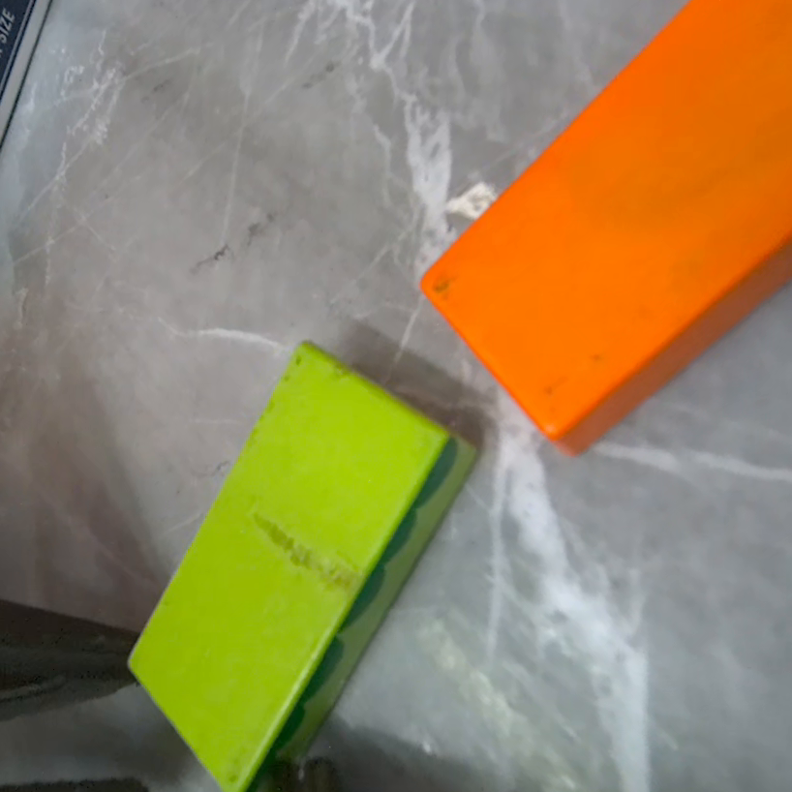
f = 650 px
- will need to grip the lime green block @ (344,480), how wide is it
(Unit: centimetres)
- 3.0 centimetres
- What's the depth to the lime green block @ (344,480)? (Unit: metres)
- 0.091 metres
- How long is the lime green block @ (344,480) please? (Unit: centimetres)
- 5.6 centimetres
